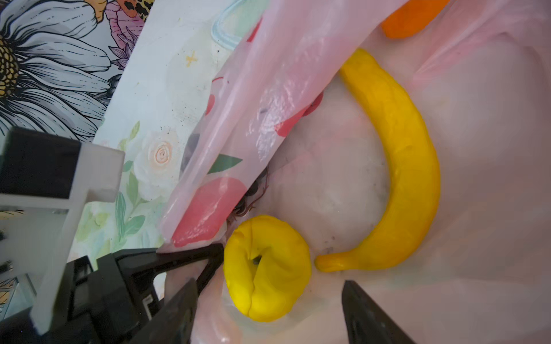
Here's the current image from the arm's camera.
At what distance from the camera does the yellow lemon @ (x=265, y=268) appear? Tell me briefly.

Approximately 13.7 cm.

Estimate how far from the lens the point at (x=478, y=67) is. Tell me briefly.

About 14.6 cm from the camera.

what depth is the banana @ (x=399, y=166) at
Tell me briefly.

13.2 cm, roughly.

